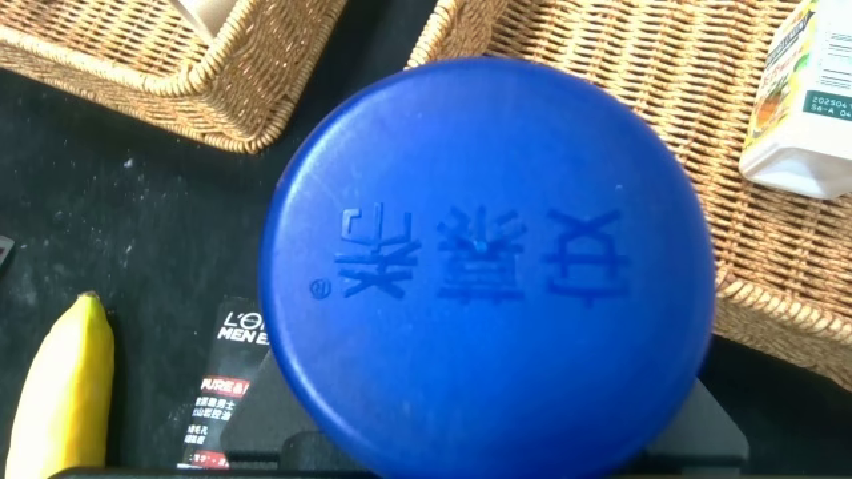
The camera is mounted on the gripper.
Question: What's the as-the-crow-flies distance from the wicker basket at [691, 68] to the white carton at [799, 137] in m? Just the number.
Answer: 0.074

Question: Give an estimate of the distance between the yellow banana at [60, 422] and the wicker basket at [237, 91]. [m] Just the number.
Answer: 0.179

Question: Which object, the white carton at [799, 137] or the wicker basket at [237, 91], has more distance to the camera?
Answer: wicker basket

